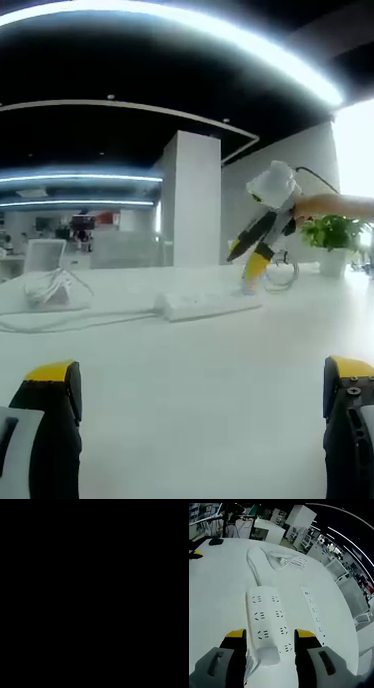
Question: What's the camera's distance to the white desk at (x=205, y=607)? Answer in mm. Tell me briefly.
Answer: It's about 148mm away.

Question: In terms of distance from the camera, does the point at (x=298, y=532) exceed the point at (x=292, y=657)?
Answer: yes

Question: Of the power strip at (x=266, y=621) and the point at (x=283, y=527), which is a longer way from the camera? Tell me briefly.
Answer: The point at (x=283, y=527) lies farther out.

